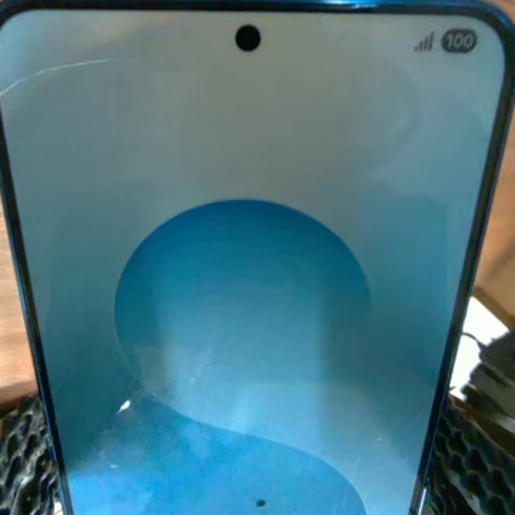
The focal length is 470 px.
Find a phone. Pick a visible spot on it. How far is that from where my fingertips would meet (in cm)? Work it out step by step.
Where the fingertips would meet: pixel (242, 423), depth ≈ 9.5 cm
Phone: pixel (248, 148), depth ≈ 7.1 cm
Ahead = object depth - fingertip depth = 7.1 - 9.5 = -2.4 cm
Right of the fingertips ≈ 0.1 cm
Down from the fingertips ≈ -5.0 cm
Total distance = sqrt(ahead^2 + right^2 + down^2) = sqrt((-2.4)^2 + 0.1^2 + (-5.0)^2) = 5.5 cm
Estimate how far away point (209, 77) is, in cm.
6.7
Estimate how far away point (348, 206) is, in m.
0.07
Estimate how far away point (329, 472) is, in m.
0.09
